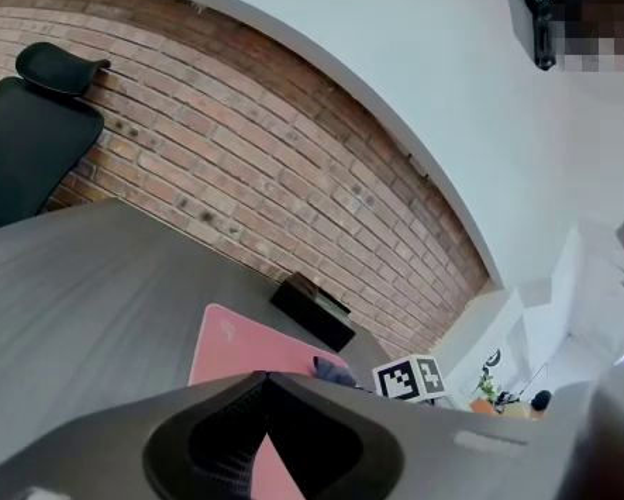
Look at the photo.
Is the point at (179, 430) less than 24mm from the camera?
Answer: Nope
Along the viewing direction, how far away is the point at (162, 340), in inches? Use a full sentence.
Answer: The distance from the camera to the point at (162, 340) is 9.0in.
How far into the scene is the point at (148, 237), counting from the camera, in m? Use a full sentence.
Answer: Looking through the camera, the point at (148, 237) is about 0.434m away.
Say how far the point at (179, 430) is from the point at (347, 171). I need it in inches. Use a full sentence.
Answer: A string stretched from the point at (179, 430) to the point at (347, 171) would measure 30.5in.
